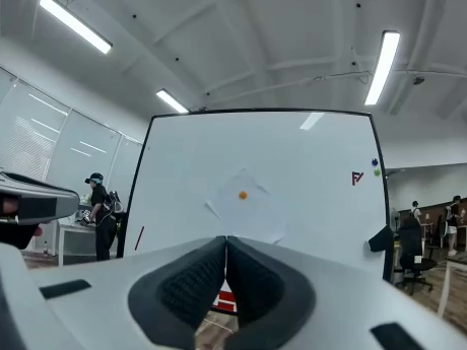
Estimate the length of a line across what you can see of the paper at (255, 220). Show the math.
Real size ≈ 31.6 cm
Opposite edges: (220, 187), (277, 241)
Apparent size = √((277 − 220)² + (241 − 187)²) = 79 px
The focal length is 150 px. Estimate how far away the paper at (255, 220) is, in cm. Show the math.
Depth = focal length × real size / apparent size = 150 × 31.6 / 79 = 60.0 cm
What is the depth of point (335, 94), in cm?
285.0
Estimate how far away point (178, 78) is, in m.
3.093
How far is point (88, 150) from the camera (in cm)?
239.5
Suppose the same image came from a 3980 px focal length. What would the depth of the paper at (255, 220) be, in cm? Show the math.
Depth = focal length × real size / apparent size = 3980 × 31.6 / 79 = 1592.0 cm
